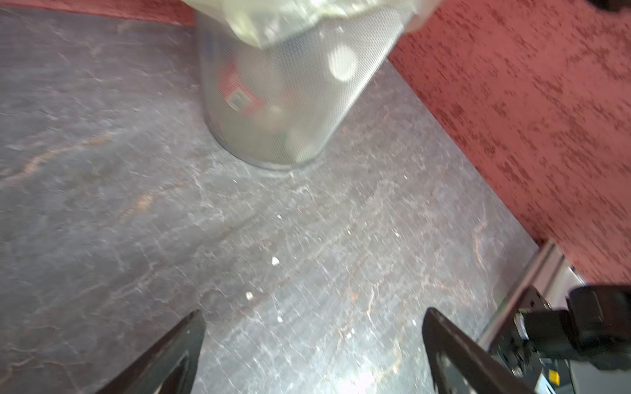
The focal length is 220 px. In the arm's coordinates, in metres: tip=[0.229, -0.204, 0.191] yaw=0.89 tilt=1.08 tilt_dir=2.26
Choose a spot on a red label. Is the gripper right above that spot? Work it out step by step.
Red label: pixel (239, 92)
Going straight down, the gripper lands at: (250, 340)
Gap right in the picture ≈ -0.060 m
Gap up in the picture ≈ 0.228 m
Picture right, in the arm's axes = (cos(yaw), sin(yaw)) = (cos(0.89), sin(0.89)) = (0.629, 0.777)
Picture up, in the arm's axes = (-sin(yaw), cos(yaw)) = (-0.777, 0.629)
Move = gap right * picture right + gap up * picture up = -0.060 * (0.629, 0.777) + 0.228 * (-0.777, 0.629) = (-0.215, 0.097) m
Goal = tip + move = (0.229, -0.204) + (-0.215, 0.097) = (0.014, -0.107) m
Length of the move = sqrt((-0.215)^2 + 0.097^2) = 0.236 m
Lined up (within 0.02 m)? 0.236 >= 0.02, so no
